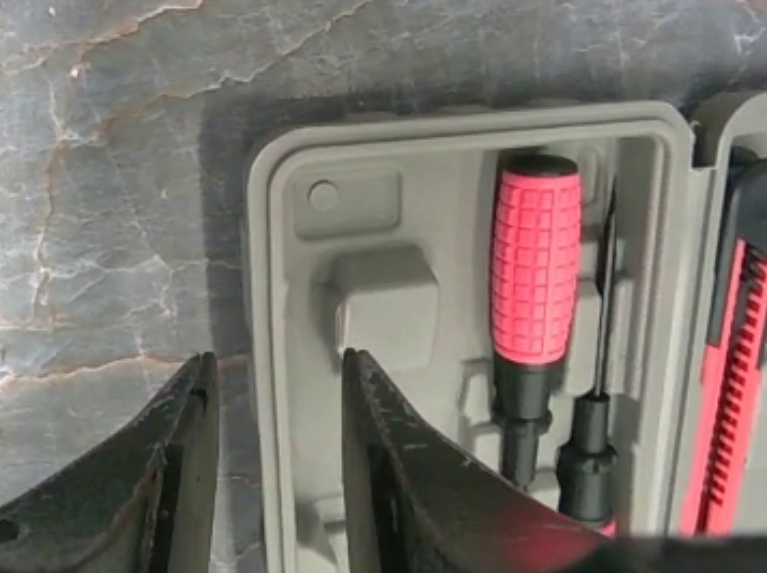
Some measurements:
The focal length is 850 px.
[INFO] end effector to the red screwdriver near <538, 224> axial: 7 centimetres
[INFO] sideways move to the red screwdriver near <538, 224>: right by 7 centimetres
